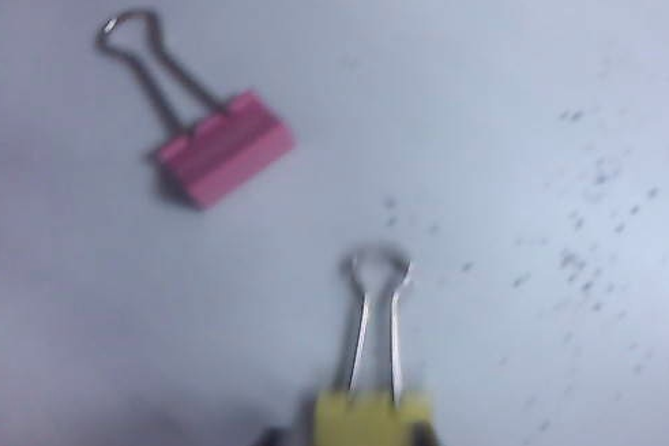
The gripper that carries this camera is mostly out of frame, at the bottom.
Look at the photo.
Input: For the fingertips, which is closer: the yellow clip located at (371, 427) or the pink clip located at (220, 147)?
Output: yellow clip
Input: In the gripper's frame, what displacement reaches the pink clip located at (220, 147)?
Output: 3.3 cm left, 2.3 cm up, 5.8 cm forward
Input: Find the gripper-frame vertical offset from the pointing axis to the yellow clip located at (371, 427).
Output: 2.7 cm down
